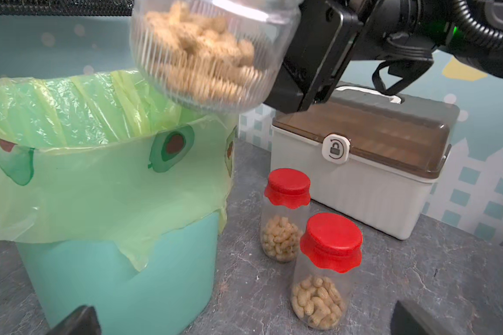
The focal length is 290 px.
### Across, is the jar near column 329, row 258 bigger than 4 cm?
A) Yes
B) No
A

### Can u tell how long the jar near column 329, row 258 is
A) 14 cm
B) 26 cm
A

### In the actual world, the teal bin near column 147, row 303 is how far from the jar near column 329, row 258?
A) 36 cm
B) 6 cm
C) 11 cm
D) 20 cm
D

